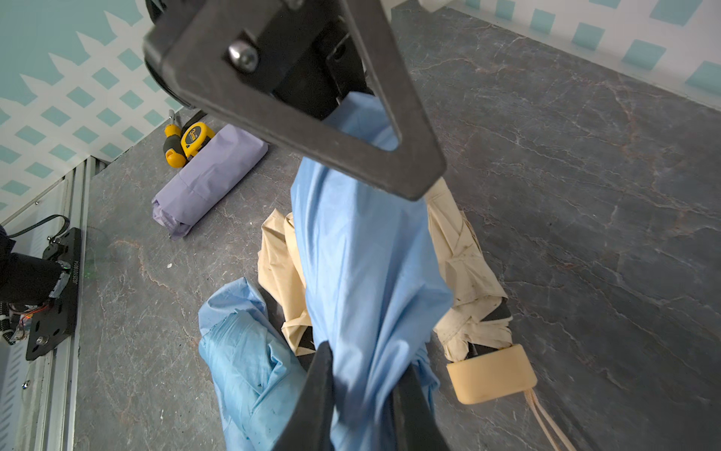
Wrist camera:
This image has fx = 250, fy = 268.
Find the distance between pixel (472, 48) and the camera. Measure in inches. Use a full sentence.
In this image, the depth of pixel (472, 48) is roughly 13.9 in.

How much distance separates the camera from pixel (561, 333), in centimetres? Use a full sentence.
Measured from the camera, pixel (561, 333) is 19.7 cm away.

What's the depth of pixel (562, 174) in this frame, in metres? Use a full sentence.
Pixel (562, 174) appears at a camera distance of 0.246 m.

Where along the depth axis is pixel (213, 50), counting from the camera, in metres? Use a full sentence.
Looking through the camera, pixel (213, 50) is about 0.063 m away.

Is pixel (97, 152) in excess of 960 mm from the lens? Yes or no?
No

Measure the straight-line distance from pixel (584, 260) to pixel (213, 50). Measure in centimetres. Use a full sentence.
The real-world distance between pixel (584, 260) and pixel (213, 50) is approximately 28.2 cm.

